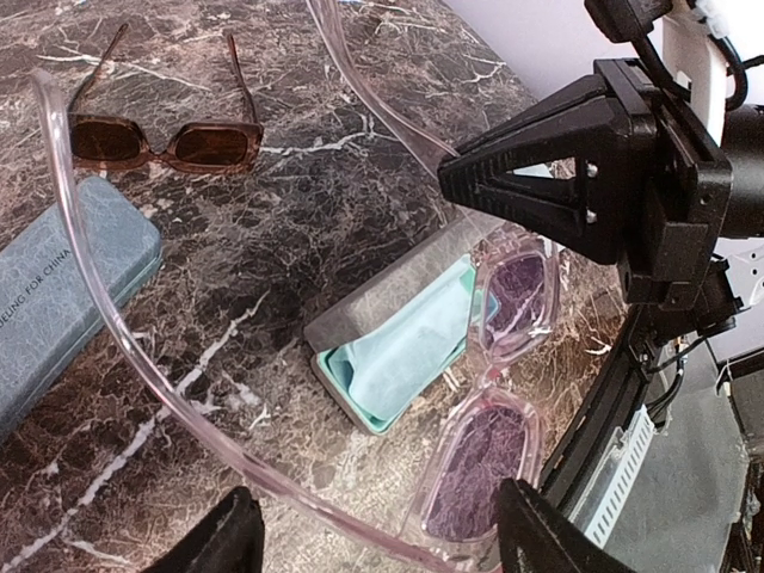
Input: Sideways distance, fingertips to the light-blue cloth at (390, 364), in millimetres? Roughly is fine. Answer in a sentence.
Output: It's 9 mm to the right.
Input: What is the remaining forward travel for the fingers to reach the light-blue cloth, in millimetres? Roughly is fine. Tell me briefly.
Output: 165 mm ahead.
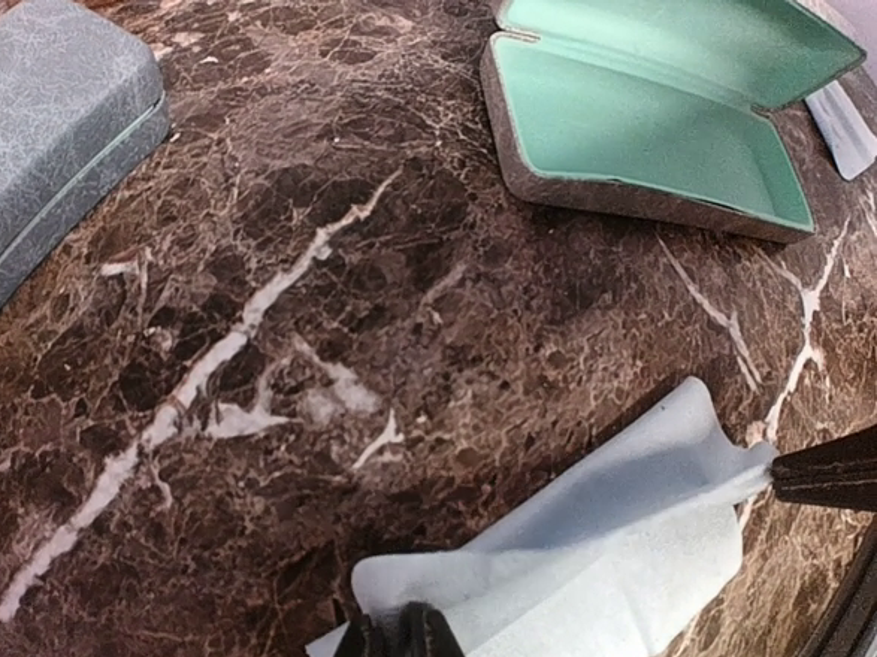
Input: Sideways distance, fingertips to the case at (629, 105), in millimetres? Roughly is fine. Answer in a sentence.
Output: It's 96 mm to the right.
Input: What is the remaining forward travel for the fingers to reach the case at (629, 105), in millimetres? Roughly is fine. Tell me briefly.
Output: 140 mm ahead.
